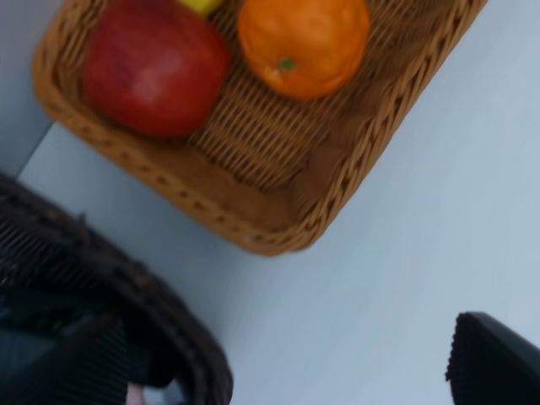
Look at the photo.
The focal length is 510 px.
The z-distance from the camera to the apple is 26 cm.
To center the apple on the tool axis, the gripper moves 6 cm left and 4 cm up.
